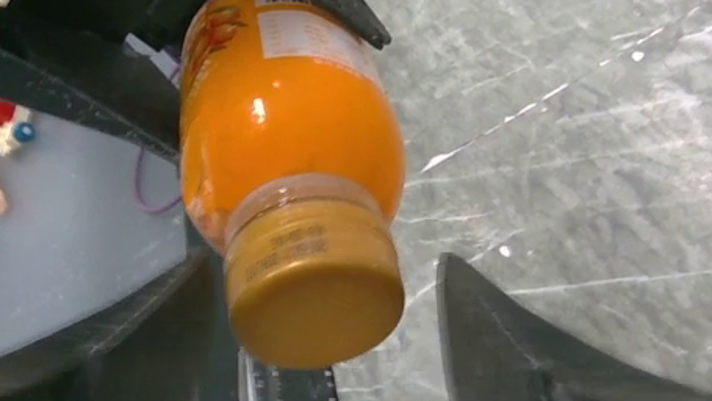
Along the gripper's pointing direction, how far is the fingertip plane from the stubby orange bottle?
About 2.1 centimetres, forward only.
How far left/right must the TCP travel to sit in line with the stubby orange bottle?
My estimate is 0.7 centimetres to the left.
